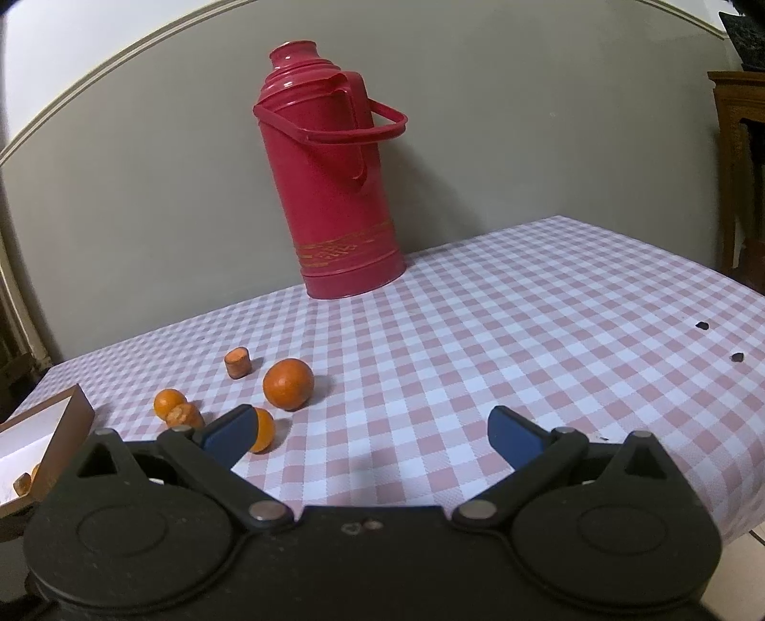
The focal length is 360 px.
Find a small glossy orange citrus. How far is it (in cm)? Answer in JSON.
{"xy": [288, 382], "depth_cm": 25.9}
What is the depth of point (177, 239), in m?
0.560
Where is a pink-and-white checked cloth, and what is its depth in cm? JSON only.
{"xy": [559, 320], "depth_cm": 29.0}
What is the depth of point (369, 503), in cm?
17.8
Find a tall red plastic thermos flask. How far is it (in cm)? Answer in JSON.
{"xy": [314, 108], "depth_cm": 37.3}
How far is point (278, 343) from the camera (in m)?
0.396
